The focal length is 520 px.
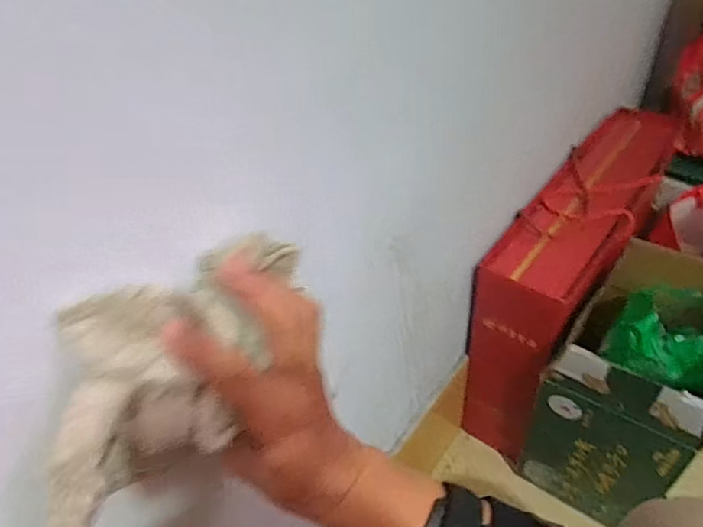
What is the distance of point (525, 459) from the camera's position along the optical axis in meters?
0.76

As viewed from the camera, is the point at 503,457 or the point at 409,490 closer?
the point at 409,490

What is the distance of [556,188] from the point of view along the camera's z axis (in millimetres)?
722

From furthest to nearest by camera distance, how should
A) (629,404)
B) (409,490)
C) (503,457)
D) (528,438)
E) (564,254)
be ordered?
(503,457) → (528,438) → (564,254) → (629,404) → (409,490)

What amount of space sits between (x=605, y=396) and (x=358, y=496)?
0.39m

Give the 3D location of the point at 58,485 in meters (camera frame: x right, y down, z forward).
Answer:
(-0.134, 0.102, 0.242)

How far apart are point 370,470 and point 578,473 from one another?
0.51 m

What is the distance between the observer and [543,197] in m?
0.71

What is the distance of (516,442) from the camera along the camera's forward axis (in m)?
0.76

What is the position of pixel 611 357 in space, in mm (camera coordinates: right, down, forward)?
(329, 119, 636)

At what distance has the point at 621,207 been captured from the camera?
26.61 inches

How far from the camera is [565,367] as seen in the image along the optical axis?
583mm

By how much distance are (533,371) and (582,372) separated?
0.280 ft

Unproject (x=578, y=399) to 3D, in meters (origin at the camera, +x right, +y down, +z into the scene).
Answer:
(0.270, 0.162, 0.600)

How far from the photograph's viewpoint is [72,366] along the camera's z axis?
239mm

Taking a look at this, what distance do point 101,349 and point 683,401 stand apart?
529 mm

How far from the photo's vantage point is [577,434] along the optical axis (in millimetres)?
643

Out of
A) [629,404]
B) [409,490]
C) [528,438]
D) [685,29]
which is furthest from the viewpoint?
[685,29]

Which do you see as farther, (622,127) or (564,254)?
(622,127)

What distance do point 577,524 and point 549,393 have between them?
10.31 inches

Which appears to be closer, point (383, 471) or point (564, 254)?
point (383, 471)

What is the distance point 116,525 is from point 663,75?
3.938ft

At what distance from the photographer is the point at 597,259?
618 millimetres
